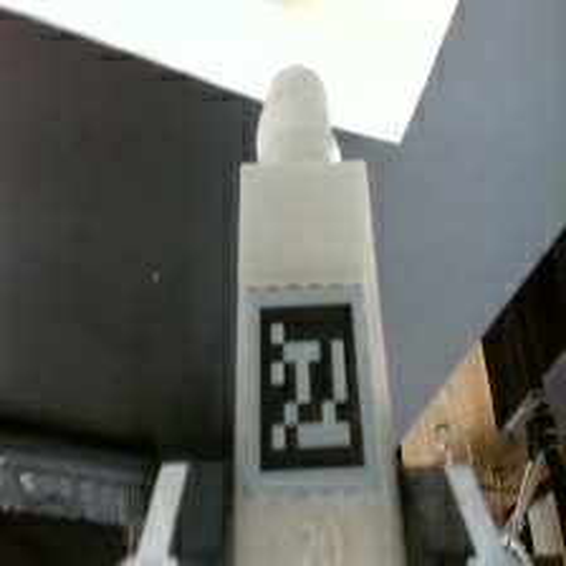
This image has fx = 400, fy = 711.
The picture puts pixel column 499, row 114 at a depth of 23 centimeters.
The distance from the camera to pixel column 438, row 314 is 33 centimeters.
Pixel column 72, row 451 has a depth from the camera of 45 centimeters.
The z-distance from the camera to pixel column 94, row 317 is 33 centimeters.
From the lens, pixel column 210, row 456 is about 48 centimeters away.
